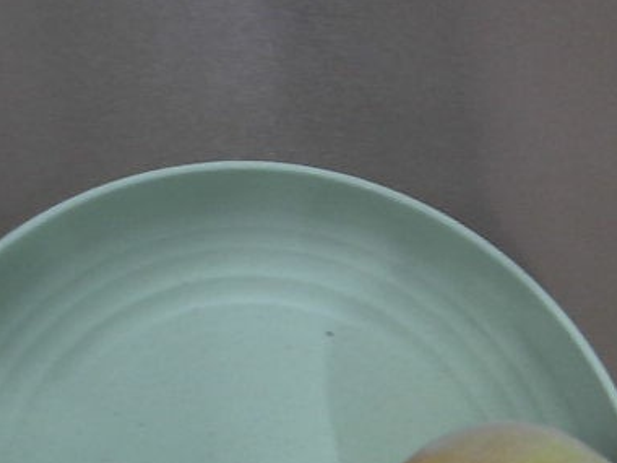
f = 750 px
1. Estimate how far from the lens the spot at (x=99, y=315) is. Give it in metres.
About 0.220 metres.
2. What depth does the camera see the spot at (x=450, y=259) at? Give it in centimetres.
Maybe 21.9 centimetres.
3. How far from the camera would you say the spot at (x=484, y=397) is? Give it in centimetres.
Around 22.3 centimetres.
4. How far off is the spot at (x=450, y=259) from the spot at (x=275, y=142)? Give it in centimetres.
approx 6.5 centimetres
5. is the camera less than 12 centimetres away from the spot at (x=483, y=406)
no
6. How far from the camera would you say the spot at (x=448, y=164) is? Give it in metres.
The spot at (x=448, y=164) sits about 0.240 metres away.
